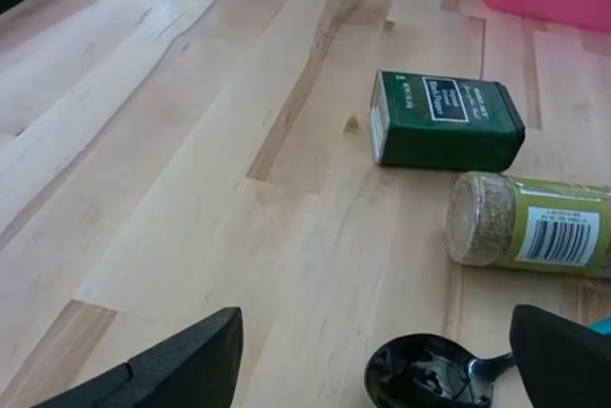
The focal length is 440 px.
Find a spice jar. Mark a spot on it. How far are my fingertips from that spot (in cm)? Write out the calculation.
Where the fingertips would meet: pixel (378, 324), depth ≈ 11.0 cm
Spice jar: pixel (528, 224), depth ≈ 19.2 cm
Ahead = object depth − fingertip depth = 19.2 − 11.0 = 8.2 cm
Right of the fingertips ≈ 7.3 cm
Down from the fingertips ≈ -2.9 cm
Total distance = √(ahead² + right² + down²) = √(8.2² + 7.3² + (-2.9)²) = 11.4 cm
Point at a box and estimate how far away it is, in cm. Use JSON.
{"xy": [447, 126], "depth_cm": 24.0}
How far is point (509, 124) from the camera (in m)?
0.247
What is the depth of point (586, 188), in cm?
20.1
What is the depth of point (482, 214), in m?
0.193
